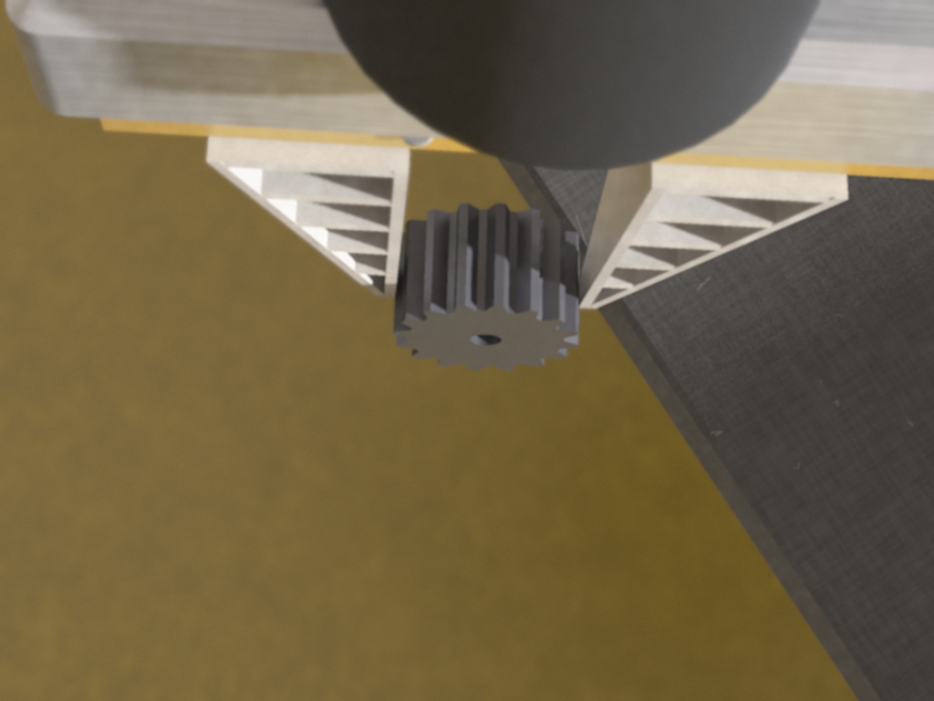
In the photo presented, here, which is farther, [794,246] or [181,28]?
[794,246]

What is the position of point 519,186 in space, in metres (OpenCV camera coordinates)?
(0.016, -0.050, 0.502)

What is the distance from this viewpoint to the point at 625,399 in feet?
4.629

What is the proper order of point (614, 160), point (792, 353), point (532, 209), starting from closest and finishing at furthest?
point (614, 160) < point (532, 209) < point (792, 353)

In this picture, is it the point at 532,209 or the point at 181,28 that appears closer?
the point at 181,28

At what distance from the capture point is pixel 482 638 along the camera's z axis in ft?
4.490

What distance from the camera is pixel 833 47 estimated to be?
8.18 inches

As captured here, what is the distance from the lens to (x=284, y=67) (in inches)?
8.25

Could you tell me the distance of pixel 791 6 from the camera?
174 mm

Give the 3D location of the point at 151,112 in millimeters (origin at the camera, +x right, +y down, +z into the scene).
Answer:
(-43, -32, 222)

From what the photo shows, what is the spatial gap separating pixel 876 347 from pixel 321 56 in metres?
0.298

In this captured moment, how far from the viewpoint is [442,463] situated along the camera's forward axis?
4.586ft

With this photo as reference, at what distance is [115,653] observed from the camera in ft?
4.469

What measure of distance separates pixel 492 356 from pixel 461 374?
1093mm

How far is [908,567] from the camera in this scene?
1.497 ft

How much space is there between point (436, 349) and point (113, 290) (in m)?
1.149

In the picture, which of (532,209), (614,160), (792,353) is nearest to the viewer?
(614,160)

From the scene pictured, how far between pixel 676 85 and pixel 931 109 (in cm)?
5.3

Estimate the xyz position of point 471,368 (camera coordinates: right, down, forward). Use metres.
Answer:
(0.001, 0.004, 0.327)

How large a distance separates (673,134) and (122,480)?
49.19 inches

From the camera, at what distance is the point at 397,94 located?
194mm

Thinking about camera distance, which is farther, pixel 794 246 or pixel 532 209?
pixel 794 246

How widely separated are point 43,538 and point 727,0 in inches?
50.84
